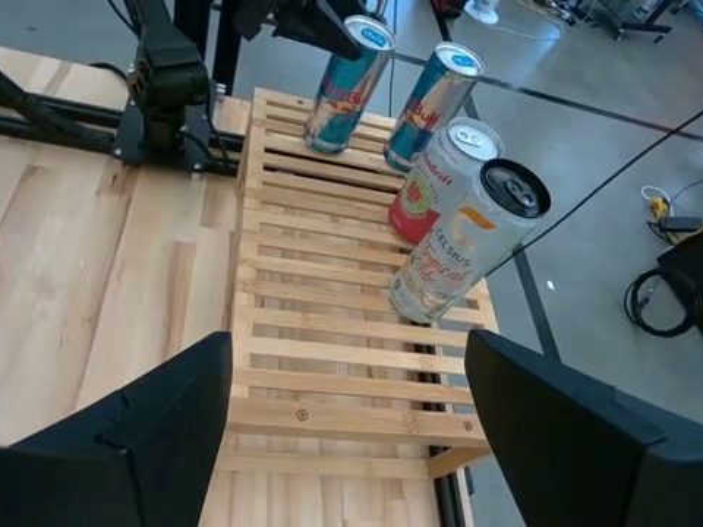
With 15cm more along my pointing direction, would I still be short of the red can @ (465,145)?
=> Yes.
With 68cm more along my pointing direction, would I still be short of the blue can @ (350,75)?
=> No.
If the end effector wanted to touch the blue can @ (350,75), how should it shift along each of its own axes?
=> Go 2.8cm to the right, 6.7cm up and 38.3cm forward.
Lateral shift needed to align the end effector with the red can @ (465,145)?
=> I'd say 12.2cm to the right.
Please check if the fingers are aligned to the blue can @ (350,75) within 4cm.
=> No.
